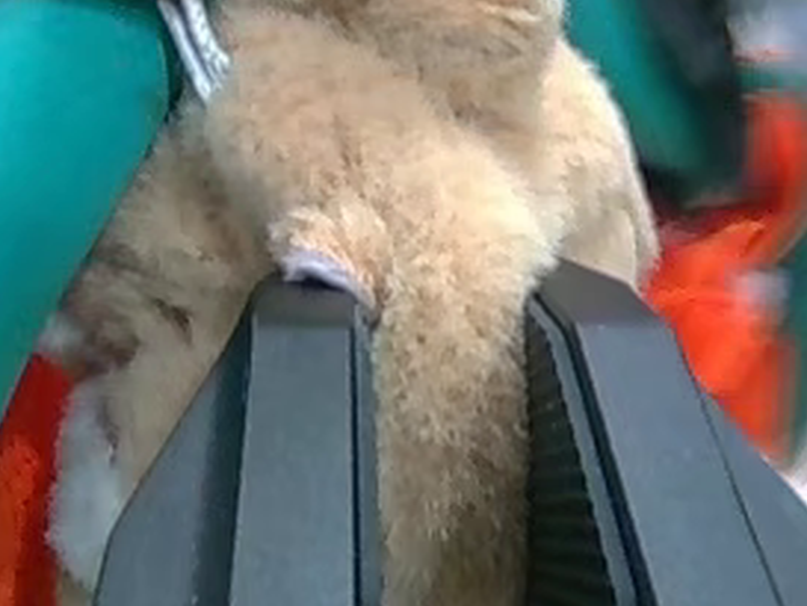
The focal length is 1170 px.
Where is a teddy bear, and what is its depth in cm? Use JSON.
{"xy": [409, 143], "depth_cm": 9.1}
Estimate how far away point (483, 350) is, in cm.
8.7
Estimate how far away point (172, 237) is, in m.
0.094
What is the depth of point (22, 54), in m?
0.089
